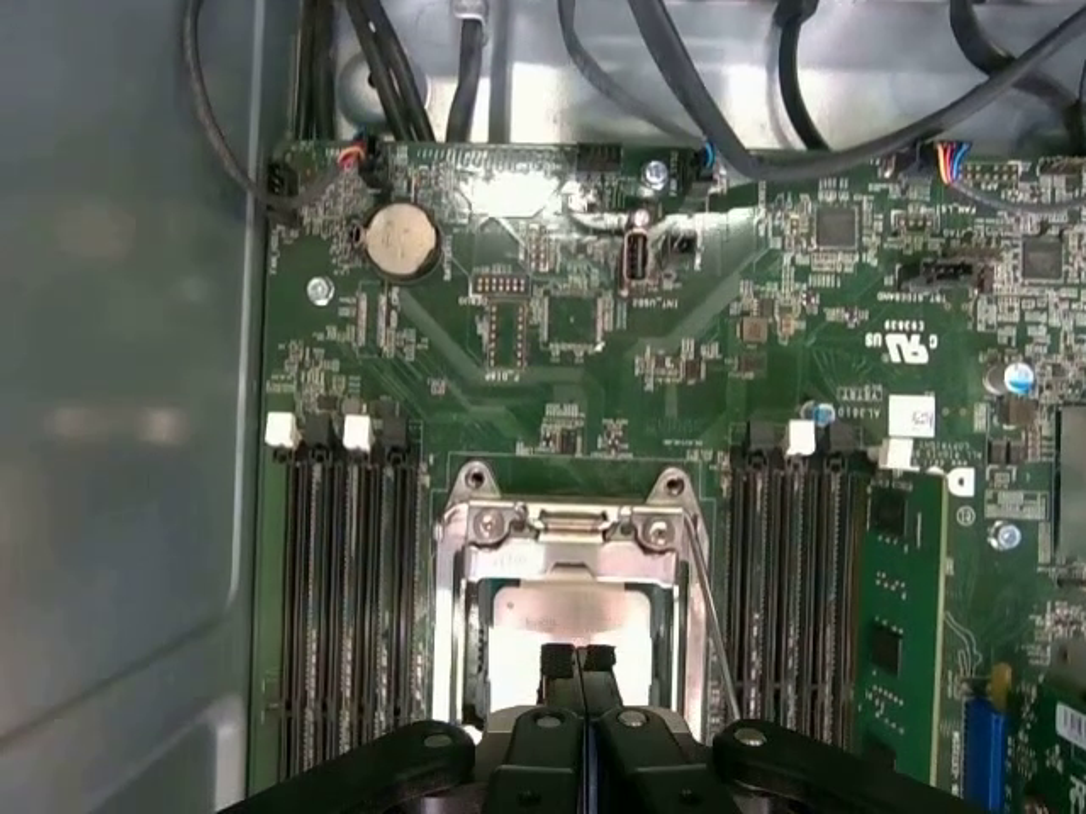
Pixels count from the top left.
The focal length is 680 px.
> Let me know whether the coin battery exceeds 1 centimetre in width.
Yes
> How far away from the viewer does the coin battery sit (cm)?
18.6 centimetres
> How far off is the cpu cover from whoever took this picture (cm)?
18.3 centimetres
